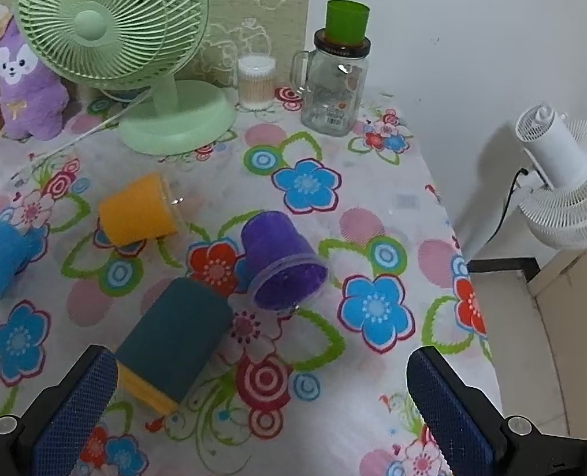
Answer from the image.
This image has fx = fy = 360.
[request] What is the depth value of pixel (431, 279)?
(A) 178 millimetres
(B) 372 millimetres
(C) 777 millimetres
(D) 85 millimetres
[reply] B
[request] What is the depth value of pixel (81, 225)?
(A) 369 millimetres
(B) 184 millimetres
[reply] A
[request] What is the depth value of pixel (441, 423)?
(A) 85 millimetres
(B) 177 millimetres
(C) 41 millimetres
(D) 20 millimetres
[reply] A
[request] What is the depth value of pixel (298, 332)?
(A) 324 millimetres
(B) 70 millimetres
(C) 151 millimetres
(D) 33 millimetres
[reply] A
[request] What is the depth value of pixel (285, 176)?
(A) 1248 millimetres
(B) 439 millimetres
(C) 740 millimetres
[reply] B
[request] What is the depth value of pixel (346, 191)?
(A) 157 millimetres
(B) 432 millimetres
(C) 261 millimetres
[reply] B
